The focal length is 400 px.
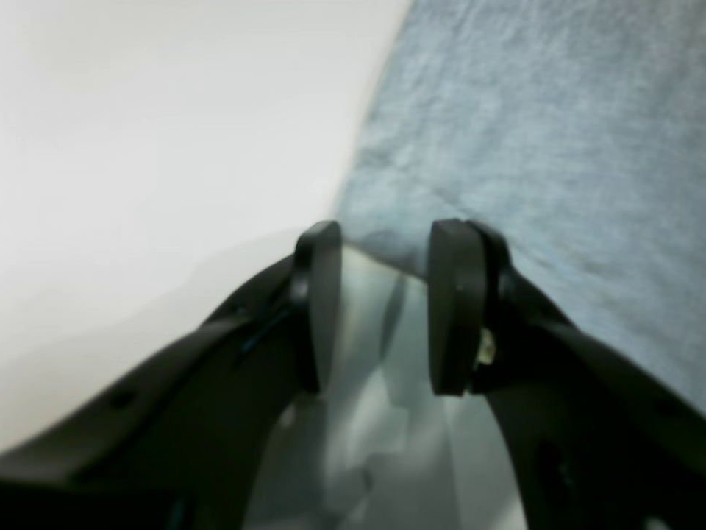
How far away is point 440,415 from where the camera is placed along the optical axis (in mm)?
132

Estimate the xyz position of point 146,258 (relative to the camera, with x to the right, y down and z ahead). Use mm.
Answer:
(-53, -2, 111)

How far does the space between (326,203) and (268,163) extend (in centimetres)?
2.0

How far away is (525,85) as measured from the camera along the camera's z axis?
0.141 meters

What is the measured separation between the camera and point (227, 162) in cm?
11.7

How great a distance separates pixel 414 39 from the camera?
13.1 centimetres

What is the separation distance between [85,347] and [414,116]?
4.47 inches

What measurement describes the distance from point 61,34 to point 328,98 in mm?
66

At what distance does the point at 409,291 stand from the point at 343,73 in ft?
0.233

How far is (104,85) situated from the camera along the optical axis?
10.8 centimetres

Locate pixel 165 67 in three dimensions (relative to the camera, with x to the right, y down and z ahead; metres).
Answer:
(-0.049, -0.052, 0.111)

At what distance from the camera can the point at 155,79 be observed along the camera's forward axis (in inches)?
4.36

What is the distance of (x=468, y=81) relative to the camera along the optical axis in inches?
5.33

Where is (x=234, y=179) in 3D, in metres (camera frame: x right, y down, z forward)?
(-0.033, -0.024, 0.117)

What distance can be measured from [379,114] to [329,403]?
0.299 feet

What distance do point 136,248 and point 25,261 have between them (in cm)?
2.3

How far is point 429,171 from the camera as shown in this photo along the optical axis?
0.429 ft

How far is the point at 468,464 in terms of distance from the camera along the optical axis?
135mm
